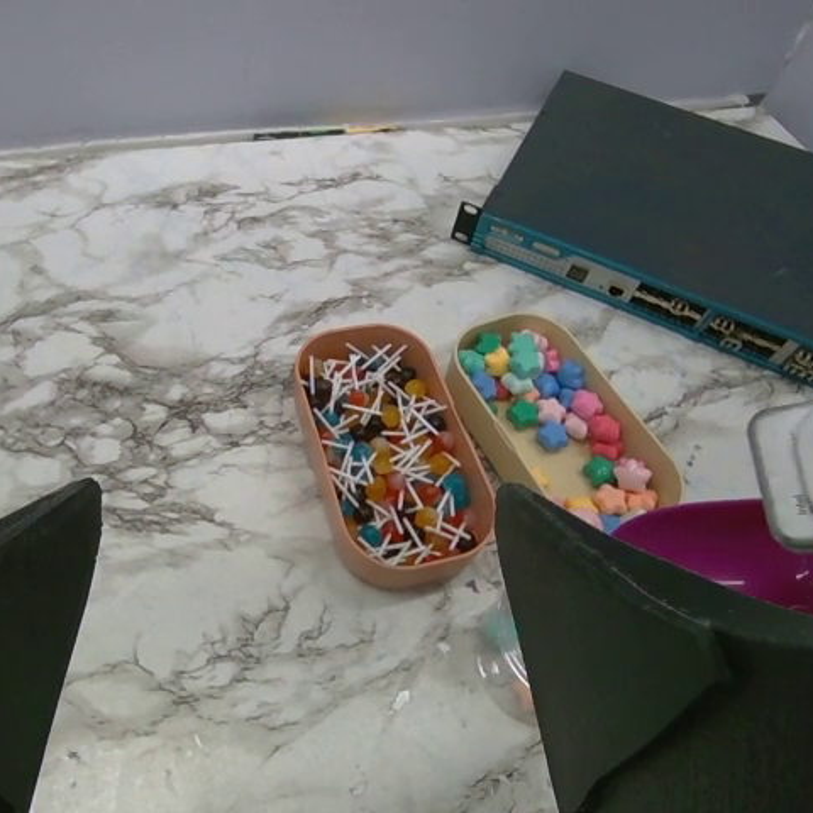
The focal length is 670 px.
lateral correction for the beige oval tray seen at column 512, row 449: Right
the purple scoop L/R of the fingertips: Right
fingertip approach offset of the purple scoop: 3.2 inches
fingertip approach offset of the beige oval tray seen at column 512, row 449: 7.3 inches
